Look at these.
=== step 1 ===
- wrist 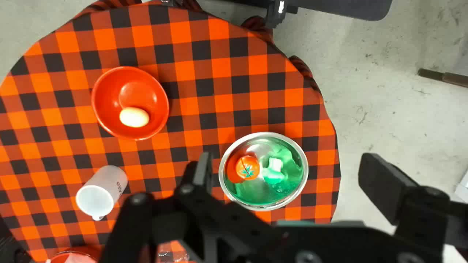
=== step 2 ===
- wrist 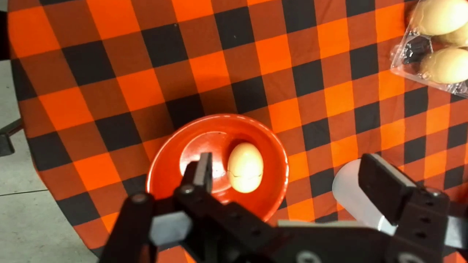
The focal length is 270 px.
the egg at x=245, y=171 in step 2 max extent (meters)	0.062
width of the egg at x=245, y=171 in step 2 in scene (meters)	0.044
